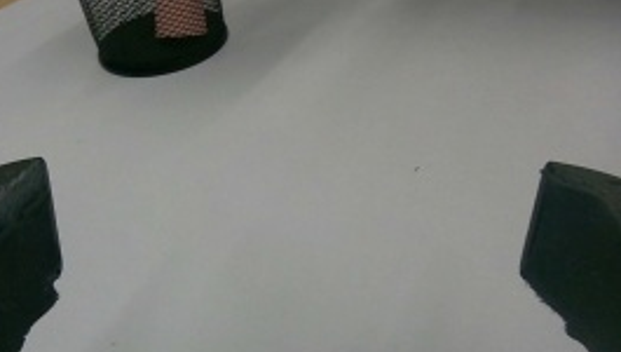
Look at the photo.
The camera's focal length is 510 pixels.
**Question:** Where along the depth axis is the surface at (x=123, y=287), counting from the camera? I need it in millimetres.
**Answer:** 176 mm

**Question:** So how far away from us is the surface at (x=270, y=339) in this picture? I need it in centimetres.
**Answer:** 15.7 cm

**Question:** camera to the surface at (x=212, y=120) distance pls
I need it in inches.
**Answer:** 10.0 in

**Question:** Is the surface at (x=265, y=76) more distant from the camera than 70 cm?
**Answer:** no

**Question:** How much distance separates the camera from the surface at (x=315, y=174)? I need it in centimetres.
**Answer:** 21.7 cm

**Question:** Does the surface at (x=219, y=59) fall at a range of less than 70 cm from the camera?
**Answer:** yes

